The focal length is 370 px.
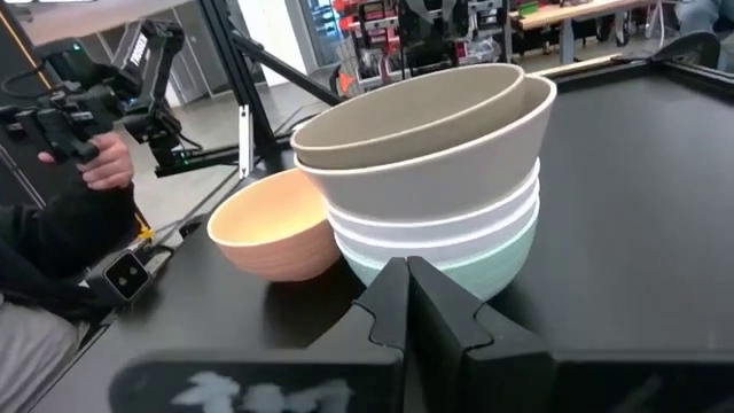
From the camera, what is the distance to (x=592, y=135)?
481mm

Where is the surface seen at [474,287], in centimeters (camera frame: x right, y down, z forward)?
(6.1, 4.7, 21.1)

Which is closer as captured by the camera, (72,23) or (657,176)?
(657,176)

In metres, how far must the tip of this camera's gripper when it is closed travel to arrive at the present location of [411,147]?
0.085

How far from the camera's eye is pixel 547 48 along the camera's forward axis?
104.58 inches

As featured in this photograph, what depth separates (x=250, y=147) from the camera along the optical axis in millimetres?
690

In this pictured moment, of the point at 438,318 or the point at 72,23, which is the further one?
the point at 72,23

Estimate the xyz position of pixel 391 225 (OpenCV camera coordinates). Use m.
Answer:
(0.013, 0.010, 0.197)

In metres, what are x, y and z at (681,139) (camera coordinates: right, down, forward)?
(0.363, -0.077, 0.419)

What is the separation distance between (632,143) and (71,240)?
0.799 metres

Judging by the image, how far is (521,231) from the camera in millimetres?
205

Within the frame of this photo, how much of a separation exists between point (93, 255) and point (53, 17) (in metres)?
4.170

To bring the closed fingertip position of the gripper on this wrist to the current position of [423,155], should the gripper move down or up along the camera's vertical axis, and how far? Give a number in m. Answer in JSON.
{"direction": "up", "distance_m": 0.043}

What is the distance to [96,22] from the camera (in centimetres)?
350.9

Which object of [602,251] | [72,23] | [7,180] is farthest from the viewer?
[72,23]

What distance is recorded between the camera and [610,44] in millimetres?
2569

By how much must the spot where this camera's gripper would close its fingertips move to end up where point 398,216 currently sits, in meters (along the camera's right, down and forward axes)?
(0.005, -0.013, 0.084)

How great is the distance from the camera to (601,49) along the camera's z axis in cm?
251.7

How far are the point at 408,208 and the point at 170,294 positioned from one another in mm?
325

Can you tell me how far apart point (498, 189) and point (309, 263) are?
7.19 inches

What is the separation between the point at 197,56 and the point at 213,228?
14.077 feet

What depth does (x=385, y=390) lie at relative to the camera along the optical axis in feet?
0.111

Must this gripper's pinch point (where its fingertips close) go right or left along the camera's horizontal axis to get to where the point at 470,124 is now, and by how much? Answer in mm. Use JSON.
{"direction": "right", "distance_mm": 39}

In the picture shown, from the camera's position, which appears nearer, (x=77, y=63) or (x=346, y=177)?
(x=346, y=177)

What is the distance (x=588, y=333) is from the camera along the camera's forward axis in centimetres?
23.7

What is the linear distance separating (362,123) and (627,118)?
0.417m

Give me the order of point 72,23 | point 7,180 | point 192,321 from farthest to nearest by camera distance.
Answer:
point 72,23
point 7,180
point 192,321
